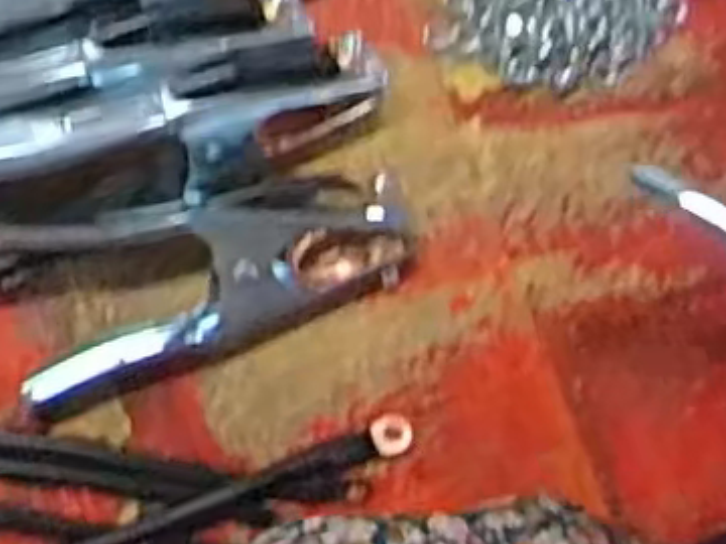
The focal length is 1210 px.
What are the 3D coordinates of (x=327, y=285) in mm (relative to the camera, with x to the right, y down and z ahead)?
(-14, 5, 479)

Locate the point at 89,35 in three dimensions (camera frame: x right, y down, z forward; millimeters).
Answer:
(-96, -83, 417)

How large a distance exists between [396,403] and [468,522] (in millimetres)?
103

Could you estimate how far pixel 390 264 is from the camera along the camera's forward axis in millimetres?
485

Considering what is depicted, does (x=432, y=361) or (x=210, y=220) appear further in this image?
(x=432, y=361)

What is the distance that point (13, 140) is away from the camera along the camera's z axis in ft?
1.36

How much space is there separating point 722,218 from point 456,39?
151 mm

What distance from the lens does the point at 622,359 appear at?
522mm

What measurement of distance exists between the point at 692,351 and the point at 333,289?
0.524ft

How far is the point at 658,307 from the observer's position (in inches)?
20.53

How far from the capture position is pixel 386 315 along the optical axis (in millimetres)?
502

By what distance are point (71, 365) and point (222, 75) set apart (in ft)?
0.42

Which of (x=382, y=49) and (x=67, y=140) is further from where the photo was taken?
(x=382, y=49)

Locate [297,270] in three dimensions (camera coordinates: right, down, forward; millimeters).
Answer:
(-26, 0, 478)

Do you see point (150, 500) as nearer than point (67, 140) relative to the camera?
No

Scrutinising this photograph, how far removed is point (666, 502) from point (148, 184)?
0.838 feet

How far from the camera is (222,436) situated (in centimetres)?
49.0

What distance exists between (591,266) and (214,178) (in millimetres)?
168

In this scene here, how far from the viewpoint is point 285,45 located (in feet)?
1.47

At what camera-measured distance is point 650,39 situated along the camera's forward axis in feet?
1.66

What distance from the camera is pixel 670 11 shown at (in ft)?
1.68
